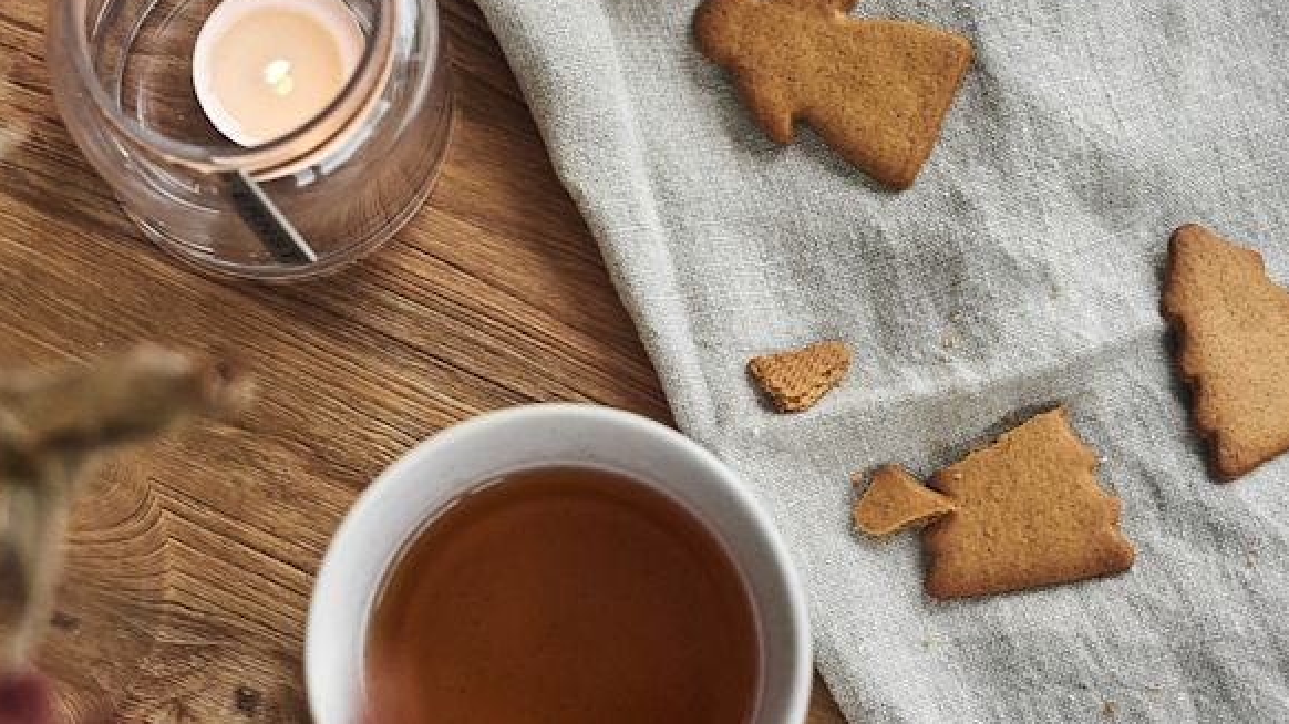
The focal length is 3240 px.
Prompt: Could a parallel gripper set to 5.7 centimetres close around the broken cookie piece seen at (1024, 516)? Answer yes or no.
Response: Yes.

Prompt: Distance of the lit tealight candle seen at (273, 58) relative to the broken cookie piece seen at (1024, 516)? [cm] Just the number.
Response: 18.4

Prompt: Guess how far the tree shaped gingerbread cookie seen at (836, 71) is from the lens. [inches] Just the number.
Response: 27.4

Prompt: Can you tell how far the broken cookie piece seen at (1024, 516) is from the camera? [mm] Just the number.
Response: 679

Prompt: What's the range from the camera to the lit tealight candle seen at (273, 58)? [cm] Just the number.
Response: 67.9

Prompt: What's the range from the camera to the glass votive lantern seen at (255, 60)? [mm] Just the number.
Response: 679

